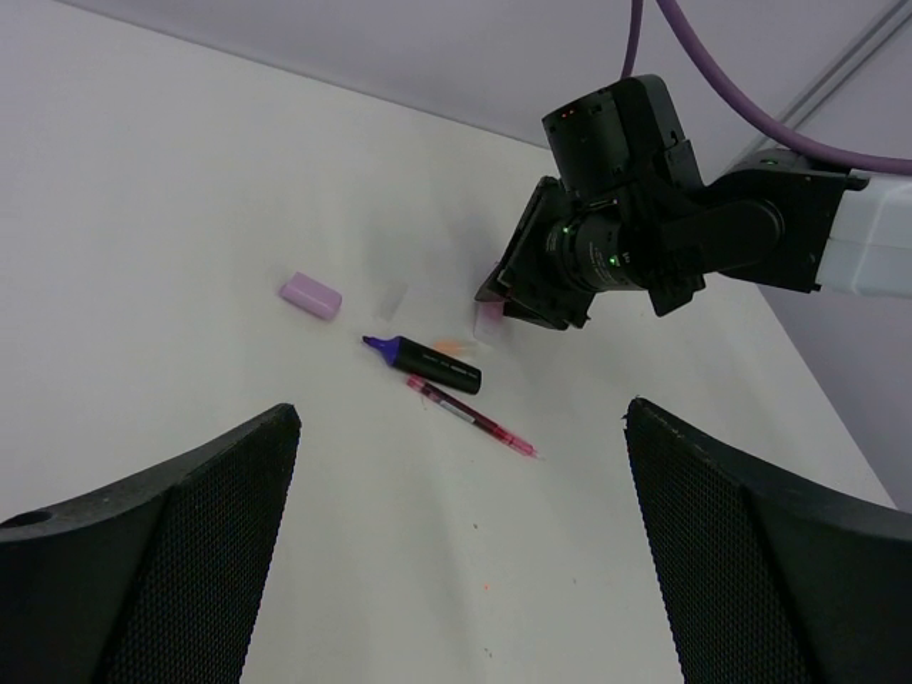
Prompt: How far past the fingertips, in the pointing direction, is the small purple cap seen at (x=302, y=291)? Round it. Tell me briefly.
Response: 0.21 meters from the fingertips.

Prompt: The small purple cap seen at (x=302, y=291): left or right of the hand? Tell me briefly.
Response: Hmm, left.

Prompt: How far apart sideways are the gripper tips and the pink-red pen seen at (x=448, y=402), and in what direction? Round it. Tell me briefly.
Response: About 0.01 meters left.

Prompt: Distance the end effector must still advance to draw level with the pink-red pen seen at (x=448, y=402)? Round it. Tell me briefly.
Response: Approximately 0.16 meters.

